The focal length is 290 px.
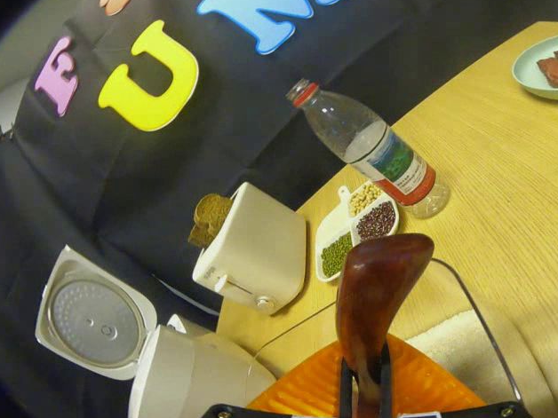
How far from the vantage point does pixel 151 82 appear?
0.688 metres

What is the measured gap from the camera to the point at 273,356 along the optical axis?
15.19 inches

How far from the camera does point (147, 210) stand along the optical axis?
2.881 feet

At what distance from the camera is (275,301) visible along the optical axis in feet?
1.426

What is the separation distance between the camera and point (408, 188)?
27.7 cm

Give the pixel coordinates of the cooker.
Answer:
[182,378]

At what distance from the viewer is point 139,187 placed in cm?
84.5

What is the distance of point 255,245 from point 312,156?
1.335 ft

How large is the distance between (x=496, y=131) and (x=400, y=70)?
0.382m

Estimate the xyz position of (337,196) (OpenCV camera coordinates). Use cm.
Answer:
(11.3, -2.8, 54.9)

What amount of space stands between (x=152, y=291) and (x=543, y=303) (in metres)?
1.141

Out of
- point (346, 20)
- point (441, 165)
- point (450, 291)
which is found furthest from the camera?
point (346, 20)

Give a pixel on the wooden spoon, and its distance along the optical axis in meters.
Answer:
(375, 298), 0.083 meters

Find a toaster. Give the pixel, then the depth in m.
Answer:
(254, 248), 0.413 m

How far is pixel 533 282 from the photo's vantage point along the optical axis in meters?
0.147

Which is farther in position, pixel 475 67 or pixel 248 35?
pixel 248 35

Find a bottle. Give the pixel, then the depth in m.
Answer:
(375, 151), 0.260 m

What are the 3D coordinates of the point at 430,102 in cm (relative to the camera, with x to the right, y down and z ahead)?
(30.0, -26.3, 50.1)

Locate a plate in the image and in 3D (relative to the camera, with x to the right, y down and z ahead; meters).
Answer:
[530, 74], at (0.341, -0.240, 0.251)

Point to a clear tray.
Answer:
(481, 338)

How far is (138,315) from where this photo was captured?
18.38 inches

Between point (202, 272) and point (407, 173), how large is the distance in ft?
1.067

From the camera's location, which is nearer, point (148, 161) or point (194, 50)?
point (194, 50)
